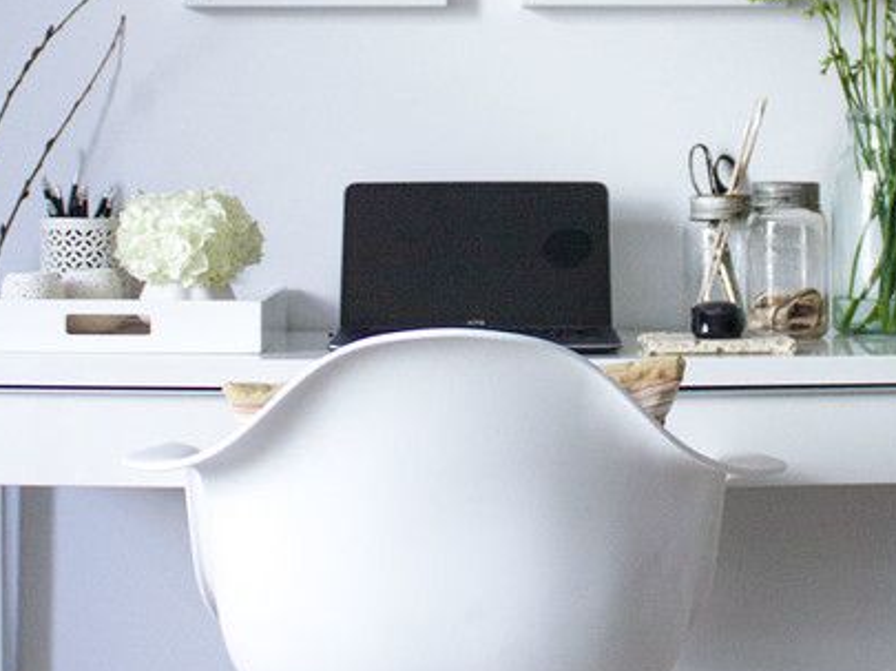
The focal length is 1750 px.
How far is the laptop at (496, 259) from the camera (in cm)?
225.6
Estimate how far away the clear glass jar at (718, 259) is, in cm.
222.5
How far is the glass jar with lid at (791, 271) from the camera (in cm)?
226.6
